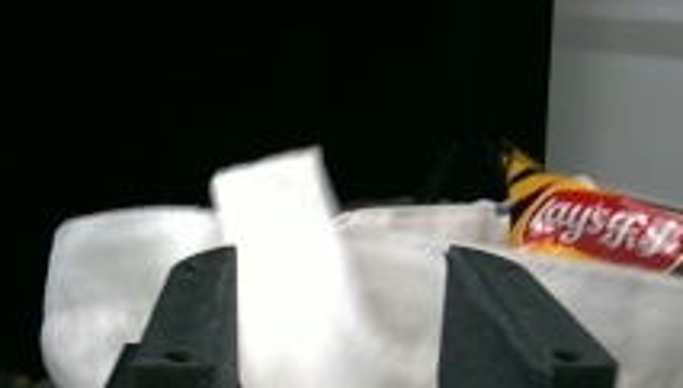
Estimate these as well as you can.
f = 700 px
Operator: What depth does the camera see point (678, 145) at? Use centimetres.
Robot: Maybe 157.4 cm.
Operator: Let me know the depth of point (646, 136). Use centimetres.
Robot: Around 161.9 cm.
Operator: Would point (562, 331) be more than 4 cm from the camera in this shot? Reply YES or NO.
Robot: YES
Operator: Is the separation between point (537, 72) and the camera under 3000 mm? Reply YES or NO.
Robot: YES
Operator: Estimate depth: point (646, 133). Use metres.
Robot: Close to 1.615 m.
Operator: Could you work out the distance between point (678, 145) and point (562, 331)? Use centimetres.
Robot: Just about 165.2 cm.
